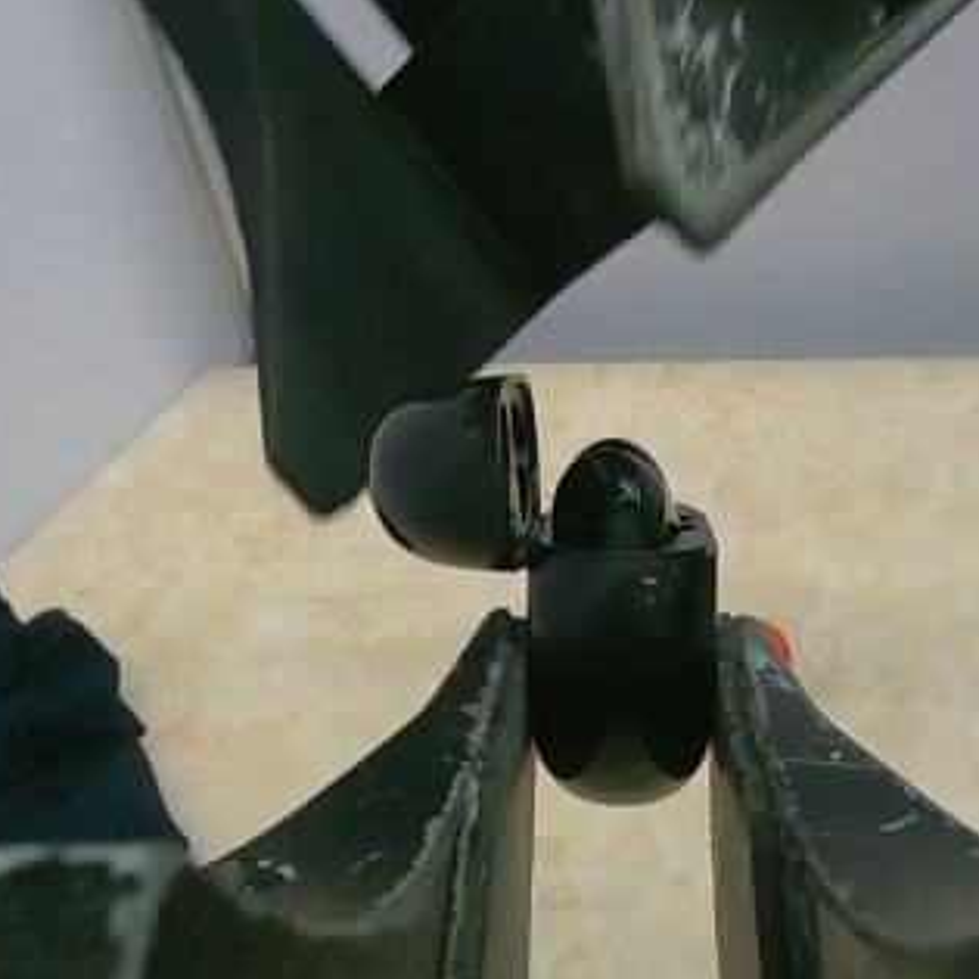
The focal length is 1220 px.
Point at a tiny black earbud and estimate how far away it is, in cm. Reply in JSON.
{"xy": [458, 489], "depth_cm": 12.4}
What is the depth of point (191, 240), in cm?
94.0
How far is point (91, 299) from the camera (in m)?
0.840
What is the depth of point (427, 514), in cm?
12.6
